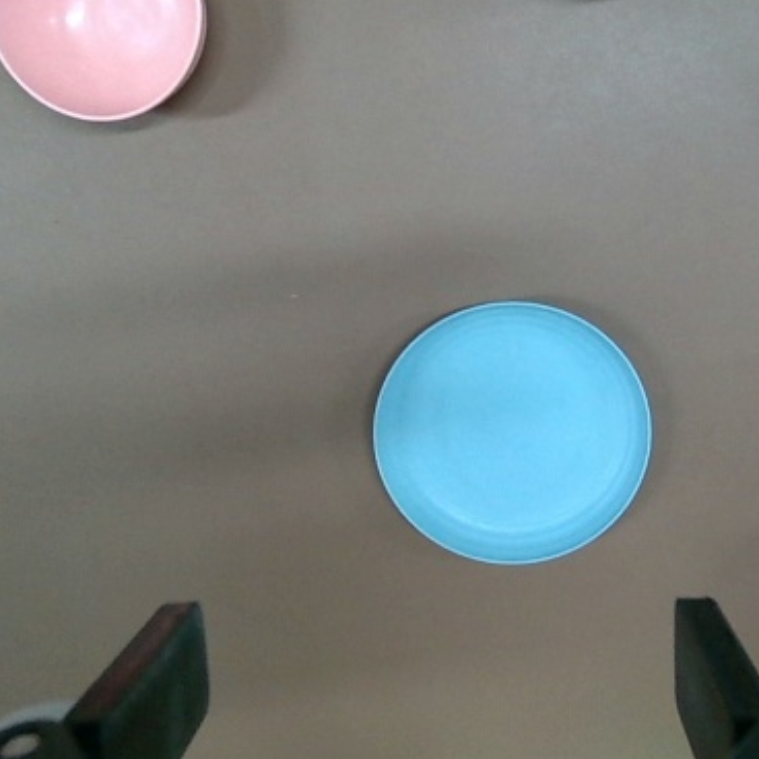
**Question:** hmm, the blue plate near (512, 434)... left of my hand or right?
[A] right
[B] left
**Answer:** [A] right

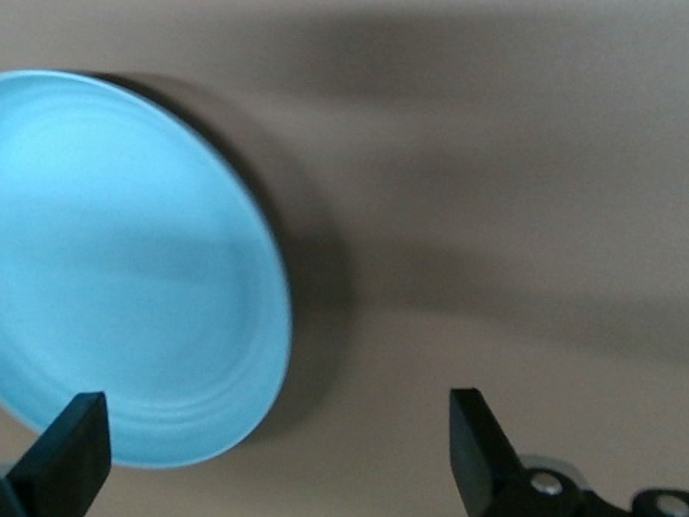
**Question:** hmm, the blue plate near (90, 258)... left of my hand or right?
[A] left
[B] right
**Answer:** [A] left

